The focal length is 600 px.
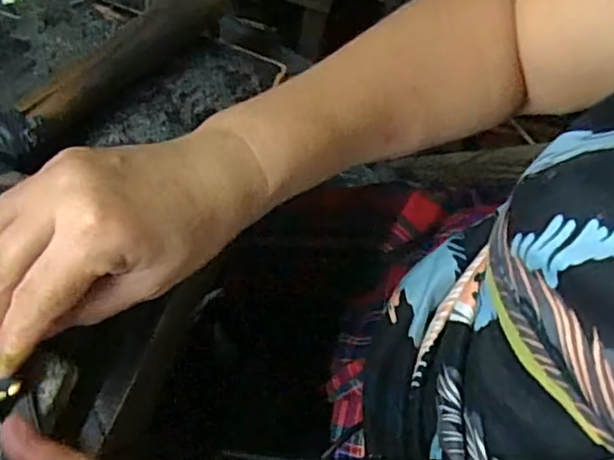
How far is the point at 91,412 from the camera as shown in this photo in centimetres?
26.7

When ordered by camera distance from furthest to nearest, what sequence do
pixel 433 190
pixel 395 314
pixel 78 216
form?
pixel 433 190, pixel 395 314, pixel 78 216

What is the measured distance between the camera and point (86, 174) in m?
0.228

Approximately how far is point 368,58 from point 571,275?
15.8 centimetres

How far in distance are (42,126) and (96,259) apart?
122 millimetres

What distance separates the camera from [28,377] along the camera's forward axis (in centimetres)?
25.0

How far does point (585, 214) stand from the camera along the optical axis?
0.726ft

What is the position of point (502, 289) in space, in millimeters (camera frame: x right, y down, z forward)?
(77, 24, 247)

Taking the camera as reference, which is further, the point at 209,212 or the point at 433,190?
the point at 433,190

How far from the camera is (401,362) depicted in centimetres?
33.5

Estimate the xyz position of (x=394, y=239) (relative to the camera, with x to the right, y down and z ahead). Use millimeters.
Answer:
(70, 9, 498)

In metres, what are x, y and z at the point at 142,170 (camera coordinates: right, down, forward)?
(-0.067, -0.024, 0.242)

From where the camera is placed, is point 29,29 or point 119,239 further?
point 29,29

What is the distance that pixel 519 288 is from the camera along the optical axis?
0.237 metres

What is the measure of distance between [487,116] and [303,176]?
124 mm

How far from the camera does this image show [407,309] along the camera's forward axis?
35.3 cm

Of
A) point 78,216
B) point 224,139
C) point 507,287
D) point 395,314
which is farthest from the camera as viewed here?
point 395,314

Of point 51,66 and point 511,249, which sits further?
point 51,66

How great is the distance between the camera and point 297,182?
0.942 feet

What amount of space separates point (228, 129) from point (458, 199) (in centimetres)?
30.5

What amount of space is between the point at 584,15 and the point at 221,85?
190 mm

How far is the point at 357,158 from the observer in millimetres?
318

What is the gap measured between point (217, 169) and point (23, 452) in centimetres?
13.6
